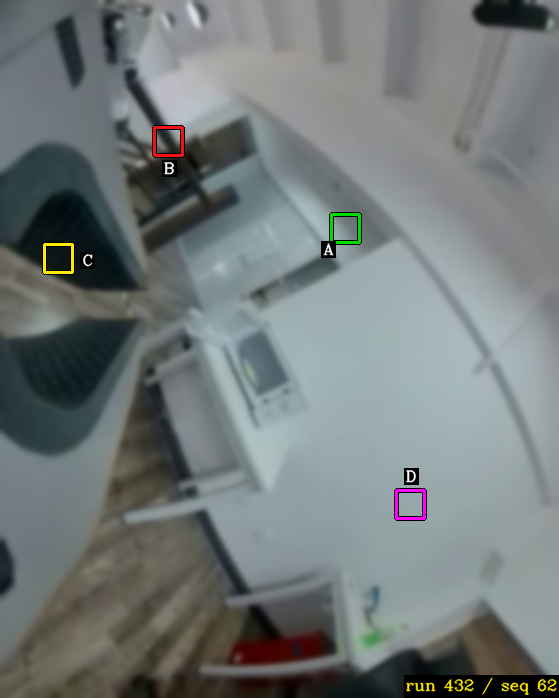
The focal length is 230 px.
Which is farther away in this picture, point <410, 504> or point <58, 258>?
Point <410, 504>
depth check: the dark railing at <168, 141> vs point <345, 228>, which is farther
Point <345, 228>
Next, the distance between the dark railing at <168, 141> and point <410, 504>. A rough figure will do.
Approx. 2.9 meters
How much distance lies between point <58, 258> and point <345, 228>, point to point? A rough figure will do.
Approx. 3.9 meters
